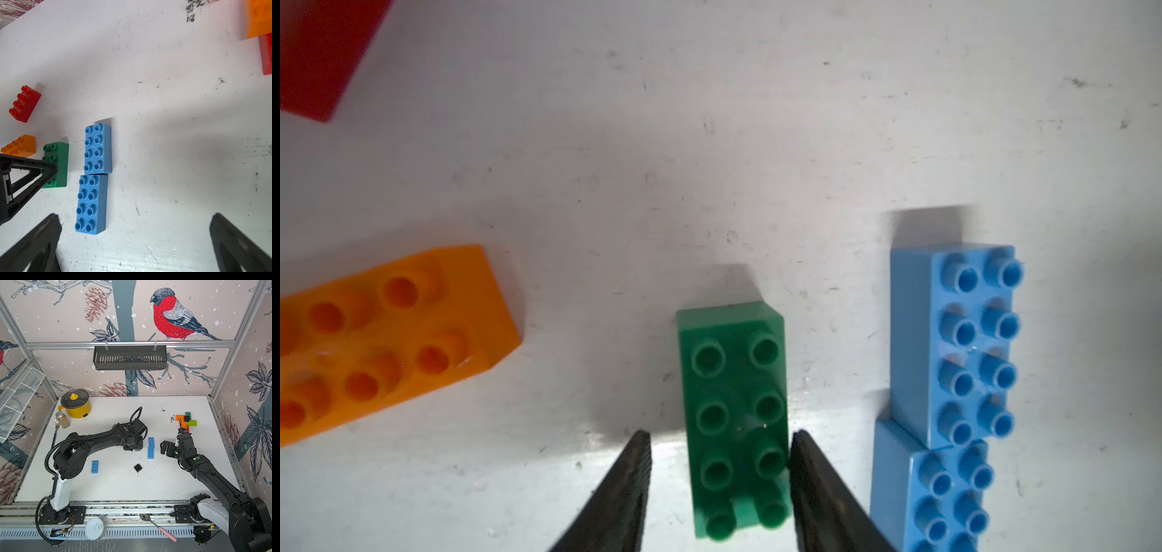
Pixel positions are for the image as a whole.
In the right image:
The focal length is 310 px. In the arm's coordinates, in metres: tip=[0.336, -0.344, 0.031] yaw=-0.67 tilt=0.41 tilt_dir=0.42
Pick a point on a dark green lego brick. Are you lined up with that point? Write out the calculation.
Dark green lego brick: pixel (734, 420)
Going straight down, the gripper lands at: (719, 445)
Gap right in the image ≈ 0.004 m
Gap up in the image ≈ 0.008 m
Image right, in the arm's axes = (cos(yaw), sin(yaw)) = (cos(-0.67), sin(-0.67)) = (0.784, -0.621)
Image up, in the arm's axes = (-sin(yaw), cos(yaw)) = (0.621, 0.784)
Move = gap right × image right + gap up × image up = 0.004 × (0.784, -0.621) + 0.008 × (0.621, 0.784) = (0.008, 0.004) m
New position = tip + move = (0.336, -0.344) + (0.008, 0.004) = (0.344, -0.340) m
Distance to move = √(0.008² + 0.004²) = 0.009 m
Lined up (within 0.02 m)? 0.009 < 0.02, so yes
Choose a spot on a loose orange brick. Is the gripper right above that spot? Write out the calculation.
Loose orange brick: pixel (385, 335)
Going straight down, the gripper lands at: (719, 445)
Gap right in the image ≈ -0.082 m
Gap up in the image ≈ 0.037 m
Image right, in the arm's axes = (cos(yaw), sin(yaw)) = (cos(-0.67), sin(-0.67)) = (0.784, -0.621)
Image up, in the arm's axes = (-sin(yaw), cos(yaw)) = (0.621, 0.784)
Move = gap right × image right + gap up × image up = -0.082 × (0.784, -0.621) + 0.037 × (0.621, 0.784) = (-0.041, 0.080) m
New position = tip + move = (0.336, -0.344) + (-0.041, 0.080) = (0.295, -0.264) m
Distance to move = √((-0.041)² + 0.080²) = 0.090 m
Lined up (within 0.02 m)? 0.090 ≥ 0.02, so no
